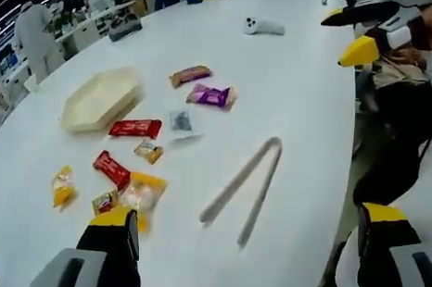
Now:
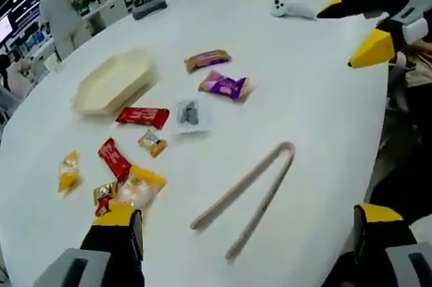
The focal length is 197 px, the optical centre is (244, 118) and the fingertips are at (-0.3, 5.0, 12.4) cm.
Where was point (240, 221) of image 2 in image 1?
[243, 211]
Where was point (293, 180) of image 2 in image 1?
[284, 171]
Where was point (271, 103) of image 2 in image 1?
[254, 108]
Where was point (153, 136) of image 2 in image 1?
[149, 144]
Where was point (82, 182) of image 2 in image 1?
[78, 195]
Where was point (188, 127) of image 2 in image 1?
[182, 133]
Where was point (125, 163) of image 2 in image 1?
[124, 171]
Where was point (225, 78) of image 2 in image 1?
[211, 89]
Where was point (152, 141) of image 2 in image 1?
[149, 148]
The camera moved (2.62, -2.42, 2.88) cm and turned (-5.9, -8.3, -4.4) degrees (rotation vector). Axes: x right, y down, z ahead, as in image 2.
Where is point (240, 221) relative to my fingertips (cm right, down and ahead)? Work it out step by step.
In image 1: (243, 211)
Lens distortion: too large to triangulate
Estimated depth: about 17.9 cm
Right of the camera: about -0.4 cm
Down from the camera: about 10.4 cm
Offset = (right, down, depth) - fingertips = (-0.4, 10.4, 17.9) - (-0.3, 5.0, 12.4) = (-0.1, 5.4, 5.5) cm
Would closing now pinch that exact spot? no
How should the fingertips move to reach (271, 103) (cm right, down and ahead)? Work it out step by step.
In image 1: (254, 108)
Lens distortion: small
Corrected for the turn = (254, 108) rotated by (5.9, 8.3, 4.4) degrees = (285, 89)
Disparity in x = 285 - 271 = 14 px
Pixels from centre = 285 - 244 = 41 px
Depth = (focal length * move right - pixels from centre * move ahead) / disparity = (197 * 2.62 - 41 * 2.88) / 14 = (516.14 - 118.08) / 14 = 398.06 / 14 = 28.4 cm
Right of the camera = (x - centre x) * depth / focal length = (271 - 244) * 28.4 / 197 = 3.9 cm
Down from the camera = (y - centre y) * depth / focal length = (103 - 118) * 28.4 / 197 = -2.2 cm
Offset = (right, down, depth) - fingertips = (3.9, -2.2, 28.4) - (-0.3, 5.0, 12.4) = (4.2, -7.2, 16.0) cm
Would closing now pinch that exact spot? no
